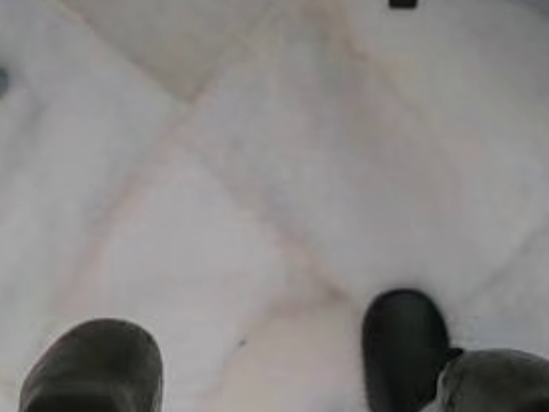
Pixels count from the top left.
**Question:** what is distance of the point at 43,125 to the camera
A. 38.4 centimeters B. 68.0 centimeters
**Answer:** B

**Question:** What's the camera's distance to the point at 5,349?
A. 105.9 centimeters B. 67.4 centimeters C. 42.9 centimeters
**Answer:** B

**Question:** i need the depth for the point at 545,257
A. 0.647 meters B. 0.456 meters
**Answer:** A

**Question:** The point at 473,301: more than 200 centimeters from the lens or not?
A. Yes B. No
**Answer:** B

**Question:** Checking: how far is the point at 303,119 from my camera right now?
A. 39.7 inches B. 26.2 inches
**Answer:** B

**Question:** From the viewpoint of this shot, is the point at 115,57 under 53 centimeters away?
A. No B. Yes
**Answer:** A

